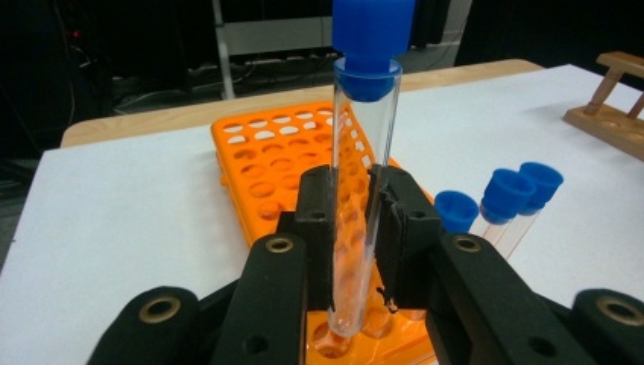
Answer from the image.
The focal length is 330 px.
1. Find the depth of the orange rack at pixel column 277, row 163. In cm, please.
25 cm
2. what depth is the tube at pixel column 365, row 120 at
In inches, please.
3 in
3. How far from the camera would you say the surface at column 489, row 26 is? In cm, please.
134 cm
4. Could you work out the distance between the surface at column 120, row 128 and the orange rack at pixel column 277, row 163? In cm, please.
26 cm
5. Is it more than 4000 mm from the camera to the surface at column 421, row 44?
no
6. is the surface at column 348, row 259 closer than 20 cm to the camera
yes
